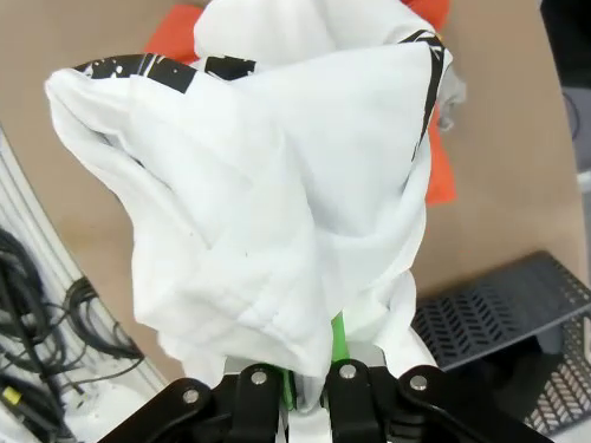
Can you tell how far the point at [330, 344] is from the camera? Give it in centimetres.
10.7 centimetres
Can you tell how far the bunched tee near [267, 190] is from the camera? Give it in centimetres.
9.7 centimetres
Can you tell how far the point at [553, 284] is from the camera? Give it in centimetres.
40.0 centimetres
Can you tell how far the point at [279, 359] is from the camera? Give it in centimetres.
10.4 centimetres
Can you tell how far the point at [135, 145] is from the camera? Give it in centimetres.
13.7 centimetres
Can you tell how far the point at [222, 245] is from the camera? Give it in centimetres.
9.4 centimetres
